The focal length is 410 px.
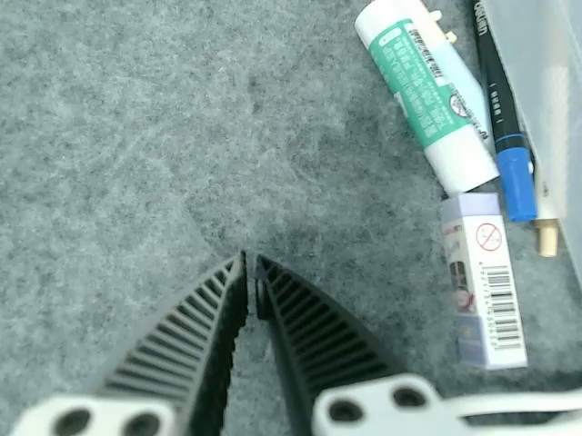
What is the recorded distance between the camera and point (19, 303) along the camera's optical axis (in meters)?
0.152

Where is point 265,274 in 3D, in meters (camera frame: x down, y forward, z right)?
(0.016, 0.125, -0.008)

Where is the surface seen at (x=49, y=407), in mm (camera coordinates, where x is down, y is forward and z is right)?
(32, 71, -42)

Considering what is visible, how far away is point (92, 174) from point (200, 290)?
3.15 inches

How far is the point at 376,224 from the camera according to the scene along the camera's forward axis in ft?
0.528

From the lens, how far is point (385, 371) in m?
0.086

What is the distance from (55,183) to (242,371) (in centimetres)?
10.2

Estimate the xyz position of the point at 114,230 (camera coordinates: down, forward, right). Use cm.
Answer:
(0.3, 15.7, -6.8)

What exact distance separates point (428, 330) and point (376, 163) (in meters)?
0.068

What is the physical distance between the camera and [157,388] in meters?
0.083

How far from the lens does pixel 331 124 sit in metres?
0.167

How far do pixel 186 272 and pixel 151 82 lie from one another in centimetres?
7.9

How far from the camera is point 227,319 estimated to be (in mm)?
110

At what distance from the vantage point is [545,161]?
0.152m

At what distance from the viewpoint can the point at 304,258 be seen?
0.158 m

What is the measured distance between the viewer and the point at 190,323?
100mm

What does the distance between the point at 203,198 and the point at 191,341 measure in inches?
2.99

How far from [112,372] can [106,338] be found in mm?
72
